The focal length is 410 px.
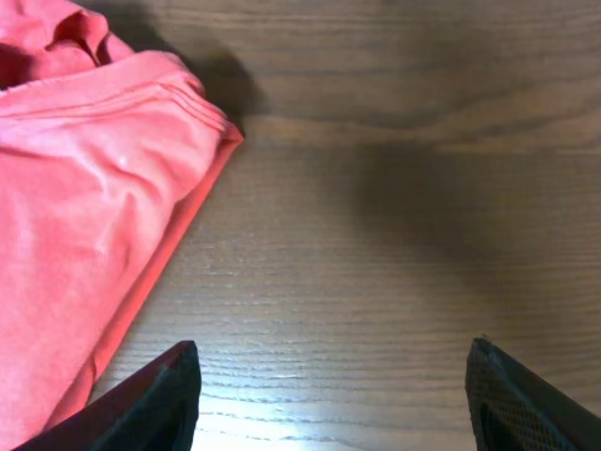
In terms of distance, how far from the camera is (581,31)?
24.8 centimetres

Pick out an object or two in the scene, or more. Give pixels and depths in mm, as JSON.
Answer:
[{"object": "T-shirt", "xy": [46, 188], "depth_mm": 230}]

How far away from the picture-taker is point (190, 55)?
25.4 cm

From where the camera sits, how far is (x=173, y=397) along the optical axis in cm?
8.2

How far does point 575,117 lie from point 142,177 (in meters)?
0.260

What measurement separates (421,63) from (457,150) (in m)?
0.060

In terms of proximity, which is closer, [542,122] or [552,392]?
[552,392]

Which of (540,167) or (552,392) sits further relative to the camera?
(540,167)

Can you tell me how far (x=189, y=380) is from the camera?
0.297 ft

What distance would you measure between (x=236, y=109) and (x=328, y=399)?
177mm

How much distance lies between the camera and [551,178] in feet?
0.777

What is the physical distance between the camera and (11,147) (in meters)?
0.233

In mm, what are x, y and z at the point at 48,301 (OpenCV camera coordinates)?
(-135, 41, 227)

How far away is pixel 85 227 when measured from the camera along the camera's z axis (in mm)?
227

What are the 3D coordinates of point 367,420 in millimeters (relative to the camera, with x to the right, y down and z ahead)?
(38, 109, 224)

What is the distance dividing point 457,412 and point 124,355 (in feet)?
0.622

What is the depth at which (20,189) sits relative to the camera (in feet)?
0.760
